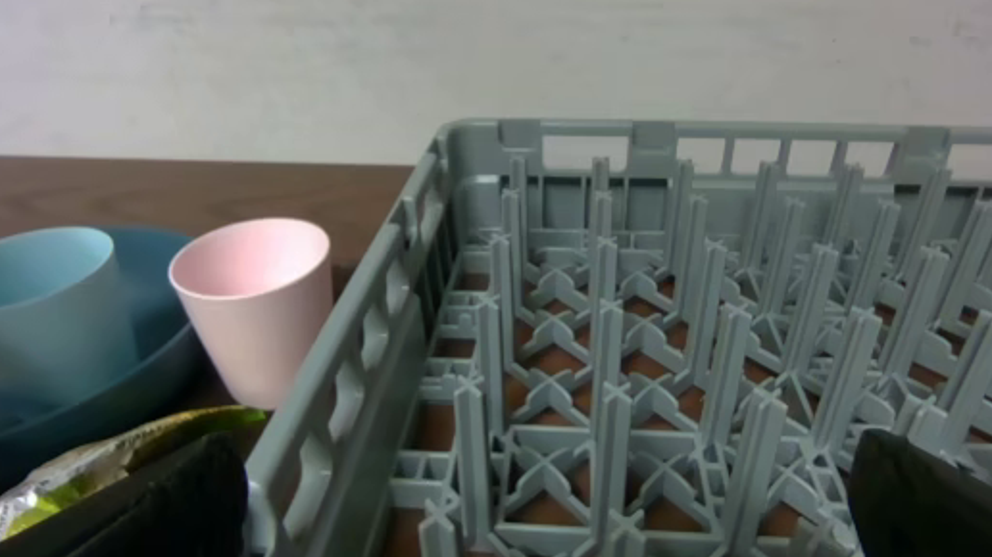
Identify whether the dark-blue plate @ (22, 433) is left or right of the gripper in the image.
To grasp the dark-blue plate @ (22, 433), the jaws have to slide left.
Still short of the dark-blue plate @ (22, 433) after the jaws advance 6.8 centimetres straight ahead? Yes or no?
yes
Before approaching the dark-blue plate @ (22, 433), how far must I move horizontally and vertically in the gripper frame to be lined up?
The sideways and vertical offset from the gripper's axis to the dark-blue plate @ (22, 433) is 21.6 centimetres left and 10.4 centimetres down.
